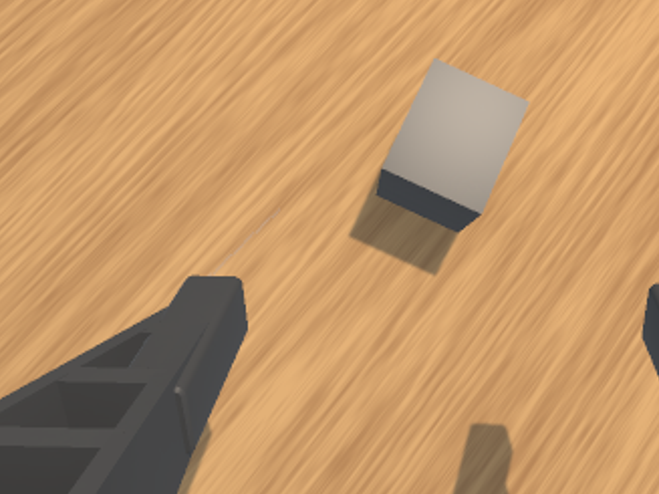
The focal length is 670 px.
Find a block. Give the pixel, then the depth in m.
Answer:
[450,148], 0.159 m

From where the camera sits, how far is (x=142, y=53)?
20.2 cm

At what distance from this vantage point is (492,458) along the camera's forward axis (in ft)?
0.612

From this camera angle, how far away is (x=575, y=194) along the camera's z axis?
7.61 inches

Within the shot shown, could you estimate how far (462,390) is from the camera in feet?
0.619
